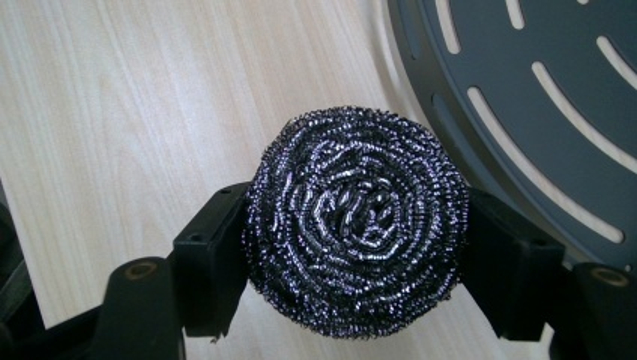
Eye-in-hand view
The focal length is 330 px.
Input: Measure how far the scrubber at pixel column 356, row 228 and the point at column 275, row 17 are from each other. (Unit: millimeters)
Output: 154 mm
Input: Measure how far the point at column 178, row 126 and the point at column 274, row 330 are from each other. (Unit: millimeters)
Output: 125 mm
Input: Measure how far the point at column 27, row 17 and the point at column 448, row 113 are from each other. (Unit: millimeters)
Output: 243 mm
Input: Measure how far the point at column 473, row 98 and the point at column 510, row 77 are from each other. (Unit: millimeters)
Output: 25 mm
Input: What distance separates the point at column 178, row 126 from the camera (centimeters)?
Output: 18.3 cm
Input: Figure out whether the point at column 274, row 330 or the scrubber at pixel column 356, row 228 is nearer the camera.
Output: the scrubber at pixel column 356, row 228
